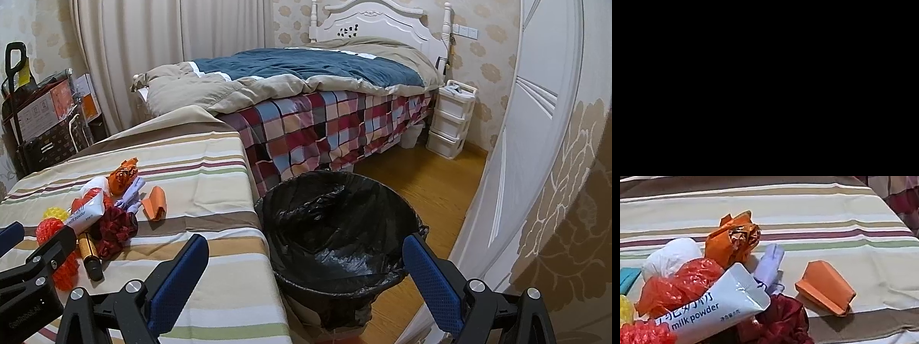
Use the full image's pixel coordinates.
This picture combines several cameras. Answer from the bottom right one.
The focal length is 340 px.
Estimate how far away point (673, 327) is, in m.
0.200
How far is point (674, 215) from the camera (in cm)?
40.5
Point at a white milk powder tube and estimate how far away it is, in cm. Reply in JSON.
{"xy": [711, 314], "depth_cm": 20.7}
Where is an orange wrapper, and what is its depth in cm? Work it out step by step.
Position in the image: (734, 237)
Edge pixels: (717, 228), (752, 251)
Apparent span = √((752 − 717)² + (251 − 228)²) = 42 px
True span ≈ 3.8 cm
Distance = focal length × true span ÷ apparent span = 340 × 3.8 ÷ 42 = 30.8 cm
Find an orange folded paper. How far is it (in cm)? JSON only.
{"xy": [825, 295], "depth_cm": 26.9}
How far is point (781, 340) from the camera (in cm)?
21.5
